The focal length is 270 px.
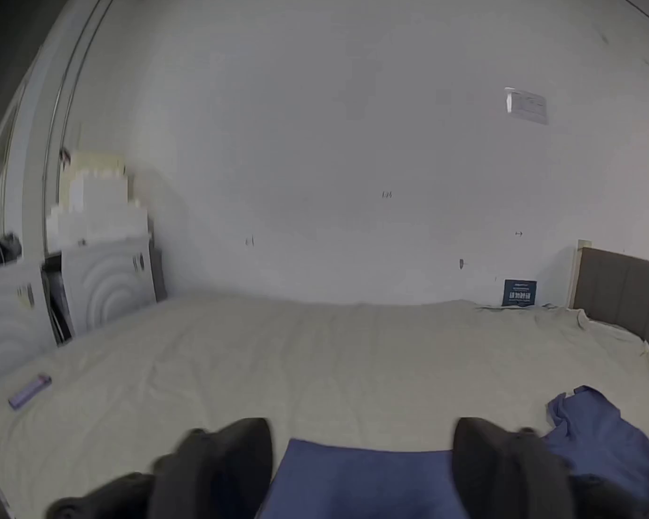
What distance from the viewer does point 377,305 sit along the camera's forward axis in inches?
41.57

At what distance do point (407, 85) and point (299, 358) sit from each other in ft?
3.887

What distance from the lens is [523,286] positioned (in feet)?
3.267

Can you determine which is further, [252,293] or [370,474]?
[252,293]

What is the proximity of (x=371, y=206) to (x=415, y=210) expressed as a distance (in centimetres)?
18.8

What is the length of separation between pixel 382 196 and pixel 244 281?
2.542ft

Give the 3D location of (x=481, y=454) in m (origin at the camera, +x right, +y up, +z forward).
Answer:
(0.054, -0.067, 0.064)

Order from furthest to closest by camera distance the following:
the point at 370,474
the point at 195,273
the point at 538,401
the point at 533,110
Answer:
the point at 195,273
the point at 533,110
the point at 538,401
the point at 370,474

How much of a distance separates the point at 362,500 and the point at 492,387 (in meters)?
0.370

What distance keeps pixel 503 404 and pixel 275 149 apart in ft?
4.183

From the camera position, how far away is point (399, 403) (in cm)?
42.8

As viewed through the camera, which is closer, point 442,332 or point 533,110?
point 442,332

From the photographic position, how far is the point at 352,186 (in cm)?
113.8

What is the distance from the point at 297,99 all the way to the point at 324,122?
18.8 cm

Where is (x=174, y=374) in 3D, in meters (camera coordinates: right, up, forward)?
(-0.369, -0.256, 0.539)

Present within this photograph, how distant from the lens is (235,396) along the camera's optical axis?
0.471m

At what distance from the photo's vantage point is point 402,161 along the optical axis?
107.2cm

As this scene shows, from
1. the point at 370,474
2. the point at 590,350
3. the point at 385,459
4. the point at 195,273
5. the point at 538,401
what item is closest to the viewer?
the point at 370,474

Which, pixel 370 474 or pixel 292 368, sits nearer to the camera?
pixel 370 474

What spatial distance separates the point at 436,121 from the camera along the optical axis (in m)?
1.012

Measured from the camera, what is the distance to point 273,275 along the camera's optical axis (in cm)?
127.3

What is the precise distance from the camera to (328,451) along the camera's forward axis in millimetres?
327

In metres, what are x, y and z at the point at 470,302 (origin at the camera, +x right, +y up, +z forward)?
(0.640, -0.174, 1.042)
